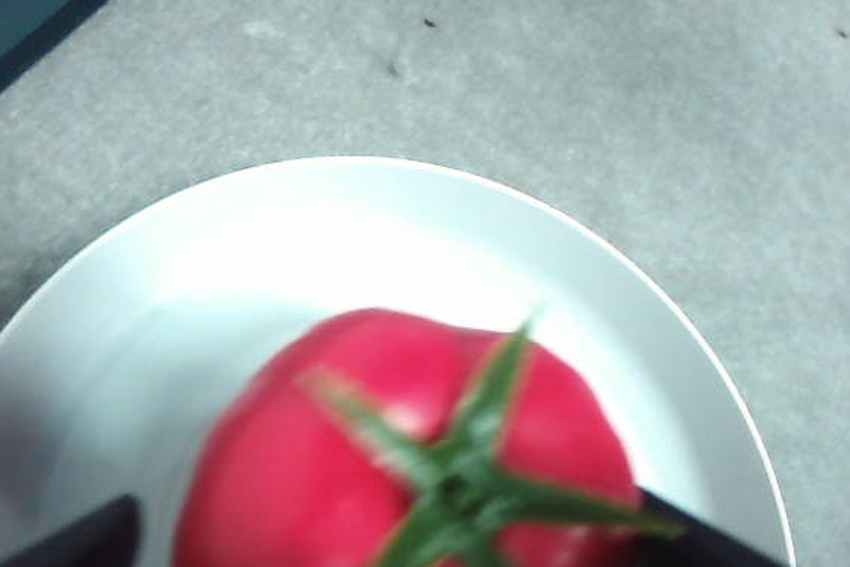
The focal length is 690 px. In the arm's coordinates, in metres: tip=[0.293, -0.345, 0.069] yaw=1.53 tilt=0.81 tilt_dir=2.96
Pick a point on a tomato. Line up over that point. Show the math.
Tomato: pixel (405, 510)
Spot straight below the gripper: (391, 508)
Gap right in the picture ≈ -0.004 m
Gap up in the picture ≈ -0.007 m
Picture right, in the arm's axes = (cos(yaw), sin(yaw)) = (cos(1.53), sin(1.53)) = (0.041, 0.999)
Picture up, in the arm's axes = (-sin(yaw), cos(yaw)) = (-0.999, 0.041)
Move = gap right × picture right + gap up × picture up = -0.004 × (0.041, 0.999) + (-0.007) × (-0.999, 0.041) = (0.007, -0.004) m
New position = tip + move = (0.293, -0.345) + (0.007, -0.004) = (0.300, -0.349) m
Distance to move = √(0.007² + (-0.004)²) = 0.008 m
Lined up already (within 0.02 m)? 0.008 < 0.02, so yes
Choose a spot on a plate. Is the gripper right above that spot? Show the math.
Plate: pixel (270, 237)
Spot straight below the gripper: (391, 508)
Gap right in the picture ≈ -0.027 m
Gap up in the picture ≈ 0.074 m
Picture right, in the arm's axes = (cos(yaw), sin(yaw)) = (cos(1.53), sin(1.53)) = (0.041, 0.999)
Picture up, in the arm's axes = (-sin(yaw), cos(yaw)) = (-0.999, 0.041)
Move = gap right × picture right + gap up × picture up = -0.027 × (0.041, 0.999) + 0.074 × (-0.999, 0.041) = (-0.075, -0.024) m
New position = tip + move = (0.293, -0.345) + (-0.075, -0.024) = (0.218, -0.369) m
Distance to move = √((-0.075)² + (-0.024)²) = 0.079 m
Lined up (within 0.02 m)? 0.079 ≥ 0.02, so no
